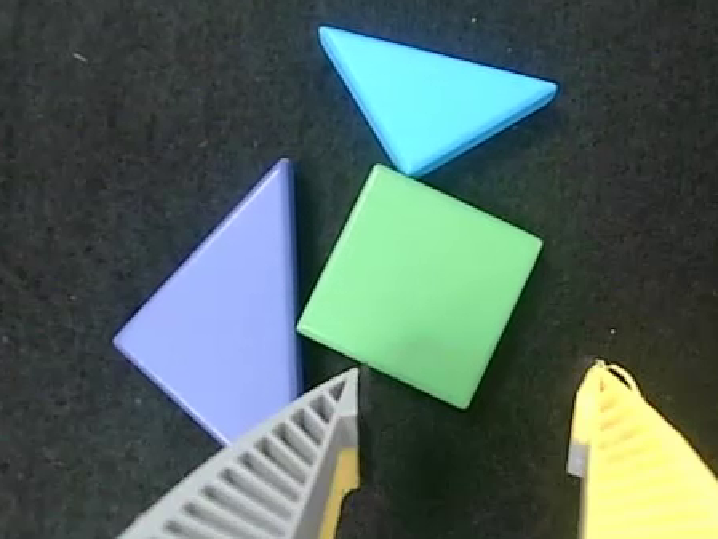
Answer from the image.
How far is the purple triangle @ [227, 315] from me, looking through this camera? about 5.3 in
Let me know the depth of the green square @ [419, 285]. about 5.2 in
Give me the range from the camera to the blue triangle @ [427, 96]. about 5.4 in
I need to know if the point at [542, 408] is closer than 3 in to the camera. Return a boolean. false
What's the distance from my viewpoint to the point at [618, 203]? about 5.5 in
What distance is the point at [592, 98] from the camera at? about 5.6 in
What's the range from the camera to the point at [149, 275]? about 5.7 in
